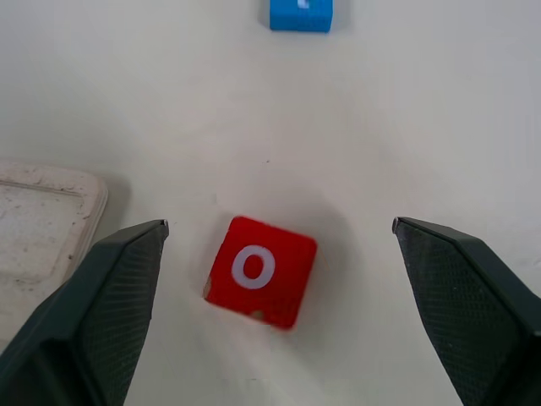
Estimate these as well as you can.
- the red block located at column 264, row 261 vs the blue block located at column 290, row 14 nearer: red block
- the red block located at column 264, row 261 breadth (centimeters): 3.3
